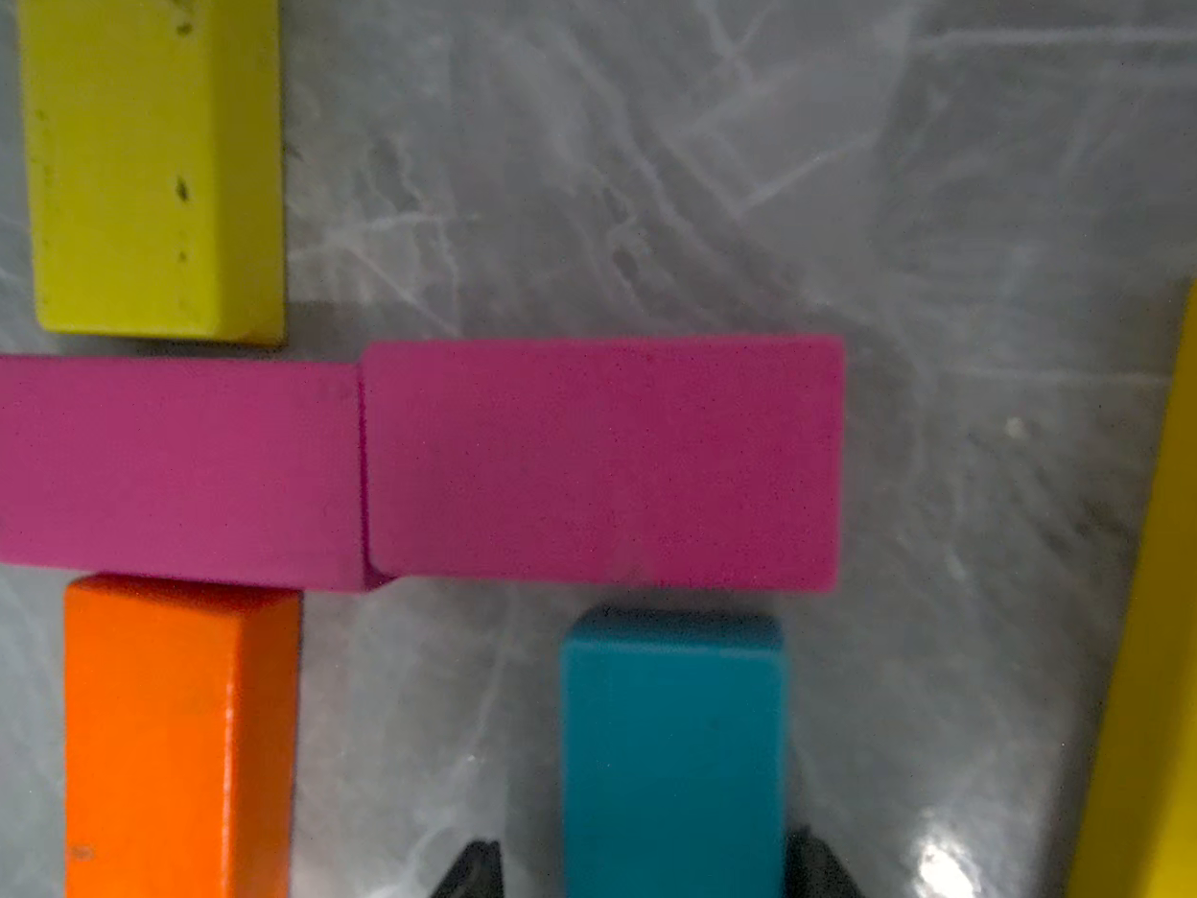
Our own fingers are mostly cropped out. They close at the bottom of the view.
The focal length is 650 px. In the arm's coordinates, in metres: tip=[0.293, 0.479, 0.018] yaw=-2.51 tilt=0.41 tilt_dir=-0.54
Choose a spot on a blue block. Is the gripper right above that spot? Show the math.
Blue block: at (670, 727)
Spot straight below the gripper: (622, 880)
Offset right in the image ~ 0.008 m
Offset up in the image ~ 0.026 m
Image right, in the arm's axes = (cos(yaw), sin(yaw)) = (cos(-2.51), sin(-2.51)) = (-0.807, -0.590)
Image up, in the arm's axes = (-sin(yaw), cos(yaw)) = (0.590, -0.807)
Move = offset right * image right + offset up * image up = 0.008 * (-0.807, -0.590) + 0.026 * (0.590, -0.807) = (0.009, -0.026) m
Goal = tip + move = (0.293, 0.479) + (0.009, -0.026) = (0.302, 0.453) m
Length of the move = sqrt(0.009**2 + (-0.026)**2) = 0.028 m
Lined up (within 0.02 m)? 0.028 >= 0.02, so no
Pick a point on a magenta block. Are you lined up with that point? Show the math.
Magenta block: at (603, 463)
Spot straight below the gripper: (622, 880)
Offset right in the image ~ 0.000 m
Offset up in the image ~ 0.057 m
Image right, in the arm's axes = (cos(yaw), sin(yaw)) = (cos(-2.51), sin(-2.51)) = (-0.807, -0.590)
Image up, in the arm's axes = (-sin(yaw), cos(yaw)) = (0.590, -0.807)
Move = offset right * image right + offset up * image up = 0.000 * (-0.807, -0.590) + 0.057 * (0.590, -0.807) = (0.034, -0.046) m
Goal = tip + move = (0.293, 0.479) + (0.034, -0.046) = (0.327, 0.433) m
Length of the move = sqrt(0.034**2 + (-0.046)**2) = 0.057 m
Lined up (within 0.02 m)? 0.057 >= 0.02, so no
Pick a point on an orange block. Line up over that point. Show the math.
Orange block: at (181, 838)
Spot straight below the gripper: (622, 880)
Offset right in the image ~ -0.065 m
Offset up in the image ~ 0.006 m
Image right, in the arm's axes = (cos(yaw), sin(yaw)) = (cos(-2.51), sin(-2.51)) = (-0.807, -0.590)
Image up, in the arm's axes = (-sin(yaw), cos(yaw)) = (0.590, -0.807)
Move = offset right * image right + offset up * image up = -0.065 * (-0.807, -0.590) + 0.006 * (0.590, -0.807) = (0.056, 0.034) m
Goal = tip + move = (0.293, 0.479) + (0.056, 0.034) = (0.349, 0.513) m
Length of the move = sqrt(0.056**2 + 0.034**2) = 0.066 m
Lined up before the move (within 0.02 m)? 0.066 >= 0.02, so no
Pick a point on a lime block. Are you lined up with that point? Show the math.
Lime block: at (152, 137)
Spot straight below the gripper: (622, 880)
Offset right in the image ~ -0.059 m
Offset up in the image ~ 0.097 m
Image right, in the arm's axes = (cos(yaw), sin(yaw)) = (cos(-2.51), sin(-2.51)) = (-0.807, -0.590)
Image up, in the arm's axes = (-sin(yaw), cos(yaw)) = (0.590, -0.807)
Move = offset right * image right + offset up * image up = -0.059 * (-0.807, -0.590) + 0.097 * (0.590, -0.807) = (0.105, -0.043) m
Goal = tip + move = (0.293, 0.479) + (0.105, -0.043) = (0.398, 0.436) m
Length of the move = sqrt(0.105**2 + (-0.043)**2) = 0.113 m
Lined up (within 0.02 m)? 0.113 >= 0.02, so no
